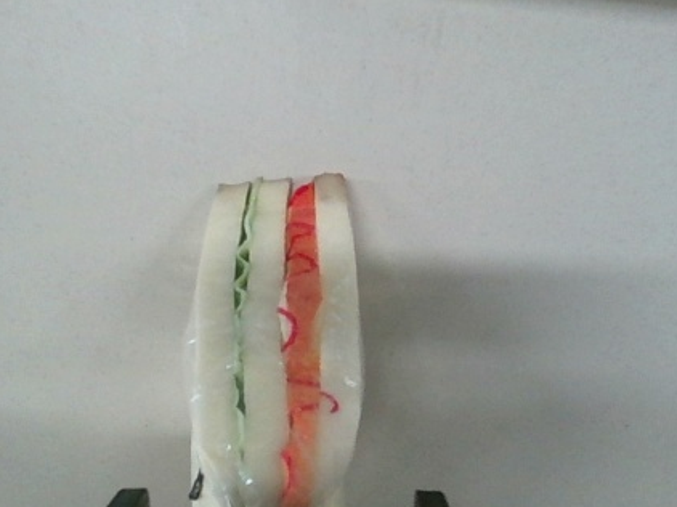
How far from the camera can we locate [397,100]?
0.741 feet

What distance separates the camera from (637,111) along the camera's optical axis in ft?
0.758

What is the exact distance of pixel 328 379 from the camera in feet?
0.582

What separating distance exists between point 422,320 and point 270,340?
0.247 ft

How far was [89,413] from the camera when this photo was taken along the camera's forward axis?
0.237 meters

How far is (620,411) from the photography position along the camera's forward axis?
0.249 m

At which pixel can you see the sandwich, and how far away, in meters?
[276, 450], 0.164 meters

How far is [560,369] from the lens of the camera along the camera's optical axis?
9.64 inches

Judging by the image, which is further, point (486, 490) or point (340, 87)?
point (486, 490)

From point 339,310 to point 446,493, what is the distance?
11.1 cm

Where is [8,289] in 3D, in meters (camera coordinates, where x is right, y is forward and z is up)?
(-0.123, 0.229, -0.014)

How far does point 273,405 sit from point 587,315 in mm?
136

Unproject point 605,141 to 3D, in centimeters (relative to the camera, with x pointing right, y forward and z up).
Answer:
(9.7, 23.2, 4.0)

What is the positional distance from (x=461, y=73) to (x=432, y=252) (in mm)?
64

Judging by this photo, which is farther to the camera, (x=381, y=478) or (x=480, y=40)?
(x=381, y=478)

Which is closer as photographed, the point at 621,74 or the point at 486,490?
the point at 621,74

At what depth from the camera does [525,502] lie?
0.831 feet

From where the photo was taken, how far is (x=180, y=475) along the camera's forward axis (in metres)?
0.243
